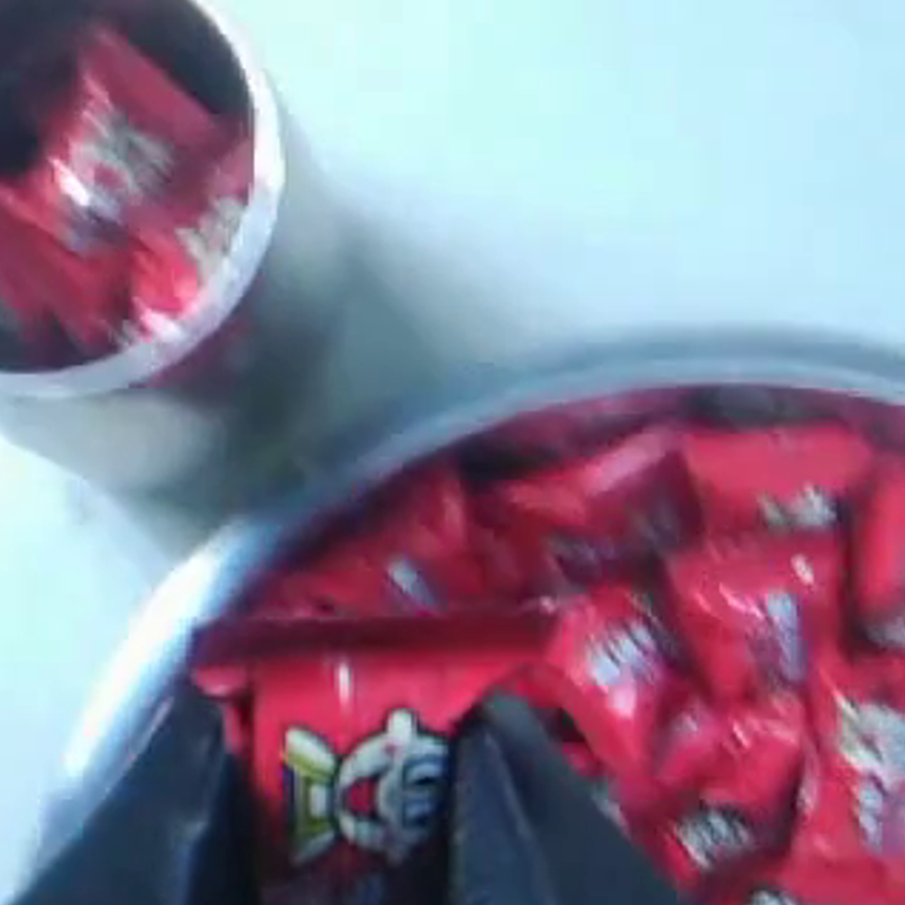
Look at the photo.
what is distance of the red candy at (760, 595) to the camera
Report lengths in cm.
Roughly 23.2 centimetres from the viewpoint.

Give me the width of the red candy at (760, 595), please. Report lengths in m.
I'd say 0.025 metres.

